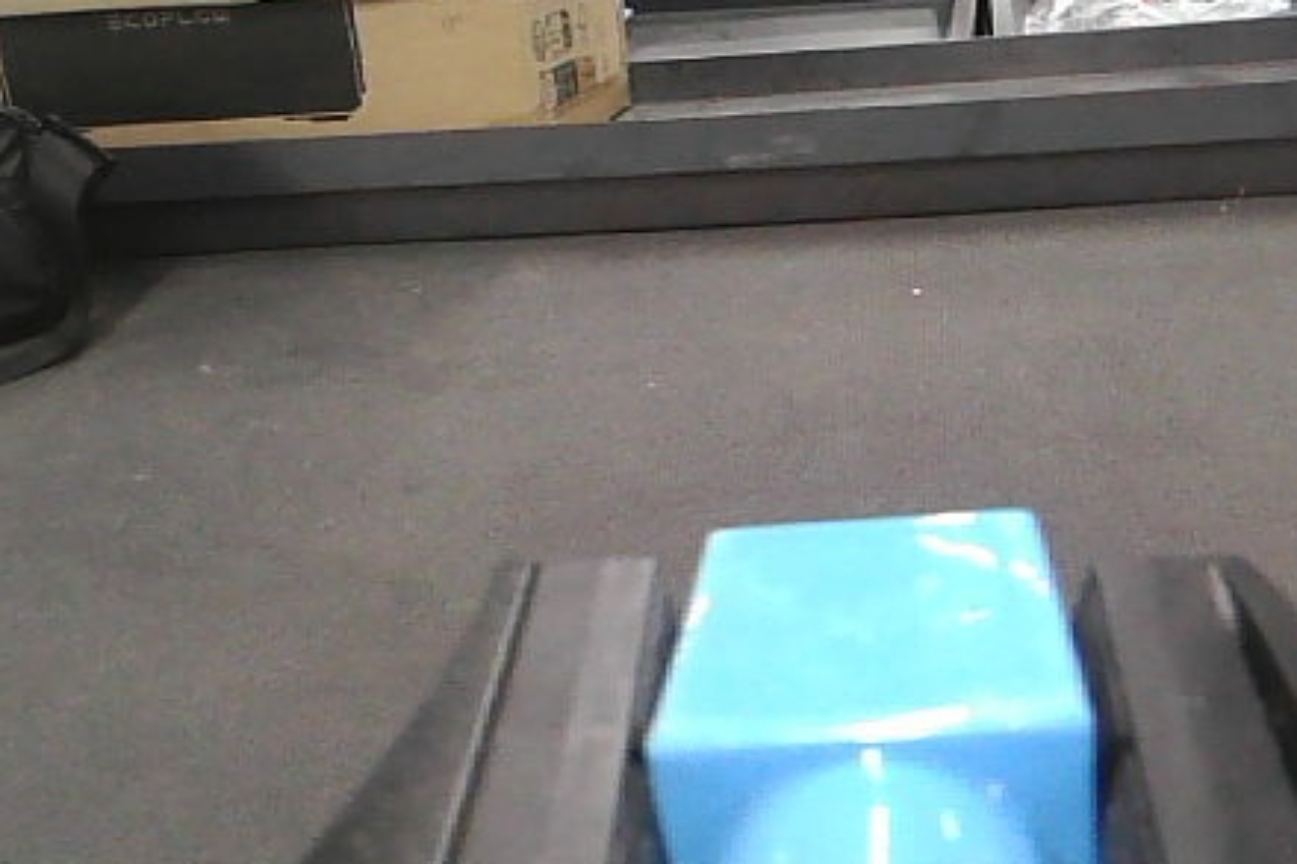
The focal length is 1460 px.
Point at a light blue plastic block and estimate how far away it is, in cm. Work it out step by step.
Location: (871, 744)
Edge pixels: (653, 778), (1095, 766)
Size in the image = √((1095 − 653)² + (778 − 766)²) = 442 px
Real size ≈ 2.7 cm
Distance from the camera = focal length × real size / size in the image = 1460 × 2.7 / 442 = 8.9 cm
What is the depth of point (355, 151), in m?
0.924
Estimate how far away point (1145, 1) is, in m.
1.539
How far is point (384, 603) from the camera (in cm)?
59.4
